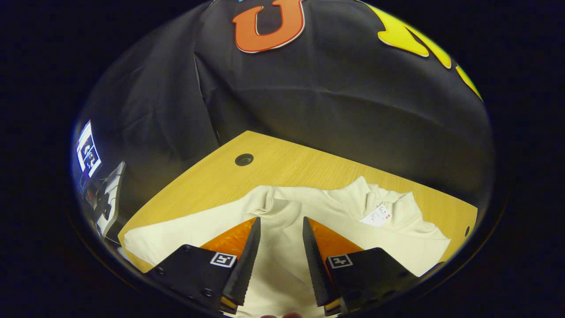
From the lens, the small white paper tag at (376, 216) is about 20 cm away.
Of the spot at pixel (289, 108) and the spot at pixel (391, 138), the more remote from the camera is the spot at pixel (289, 108).
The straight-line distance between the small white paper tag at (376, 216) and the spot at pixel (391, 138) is 19 cm.
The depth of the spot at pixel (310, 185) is 31 cm.
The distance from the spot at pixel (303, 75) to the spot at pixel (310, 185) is 30 cm.
